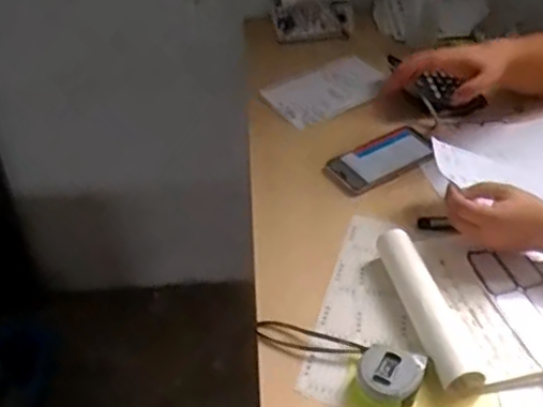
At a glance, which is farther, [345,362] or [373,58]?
[373,58]

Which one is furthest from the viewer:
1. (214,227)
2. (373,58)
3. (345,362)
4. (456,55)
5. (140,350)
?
(214,227)

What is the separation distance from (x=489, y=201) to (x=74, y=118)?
3.235 feet

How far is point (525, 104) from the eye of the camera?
3.565 ft

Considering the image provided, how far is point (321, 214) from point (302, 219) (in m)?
0.03

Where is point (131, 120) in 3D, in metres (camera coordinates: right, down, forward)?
(-0.310, -0.183, 1.538)

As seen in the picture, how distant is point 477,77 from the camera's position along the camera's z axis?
0.91 meters

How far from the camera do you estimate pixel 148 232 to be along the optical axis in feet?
5.48

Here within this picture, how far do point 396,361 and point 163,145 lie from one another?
39.23 inches

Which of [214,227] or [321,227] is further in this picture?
[214,227]

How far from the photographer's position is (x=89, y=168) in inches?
61.44

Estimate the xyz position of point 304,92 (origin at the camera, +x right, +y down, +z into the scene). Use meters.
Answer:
(0.051, -0.171, 1.077)

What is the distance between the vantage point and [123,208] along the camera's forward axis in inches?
64.23

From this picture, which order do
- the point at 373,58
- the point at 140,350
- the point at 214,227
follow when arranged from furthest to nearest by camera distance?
the point at 214,227
the point at 140,350
the point at 373,58

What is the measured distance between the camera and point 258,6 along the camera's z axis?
1251 mm

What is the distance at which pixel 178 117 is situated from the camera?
156.6 centimetres

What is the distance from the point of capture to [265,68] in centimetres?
123.4

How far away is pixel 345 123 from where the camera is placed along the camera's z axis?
1.00 metres

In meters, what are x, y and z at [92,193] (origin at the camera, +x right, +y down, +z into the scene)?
(-0.409, -0.023, 1.594)

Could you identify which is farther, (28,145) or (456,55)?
(28,145)

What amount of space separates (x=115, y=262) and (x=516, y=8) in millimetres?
1047

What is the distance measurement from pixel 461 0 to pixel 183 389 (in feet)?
3.12

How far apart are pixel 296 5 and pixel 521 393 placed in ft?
2.40
